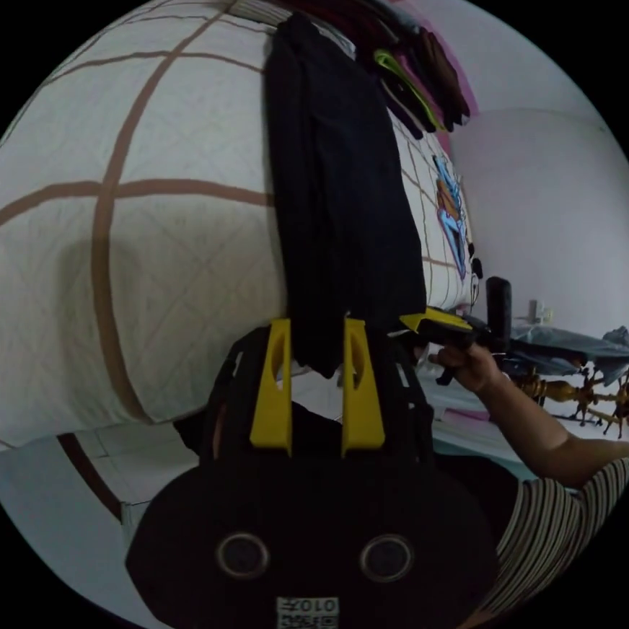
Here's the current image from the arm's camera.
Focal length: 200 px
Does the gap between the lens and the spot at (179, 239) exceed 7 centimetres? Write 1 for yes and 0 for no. 1
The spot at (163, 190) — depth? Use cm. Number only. 10.4
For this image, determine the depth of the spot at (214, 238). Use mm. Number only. 135
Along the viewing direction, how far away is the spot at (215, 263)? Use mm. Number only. 137
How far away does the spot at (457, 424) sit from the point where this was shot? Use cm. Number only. 112.9
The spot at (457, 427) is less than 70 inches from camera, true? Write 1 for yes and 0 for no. 1
